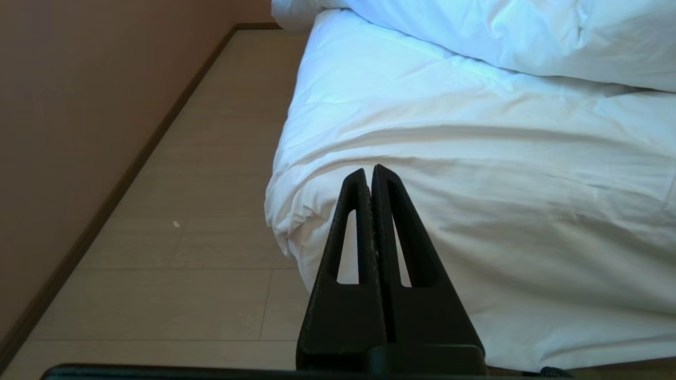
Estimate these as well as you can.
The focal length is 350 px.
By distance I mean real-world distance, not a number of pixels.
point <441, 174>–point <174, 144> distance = 1258 mm.
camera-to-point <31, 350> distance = 796 mm.
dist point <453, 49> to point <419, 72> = 87 mm.
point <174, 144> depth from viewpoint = 1360 mm.
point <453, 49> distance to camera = 532 mm.
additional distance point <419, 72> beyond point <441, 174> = 129 mm.
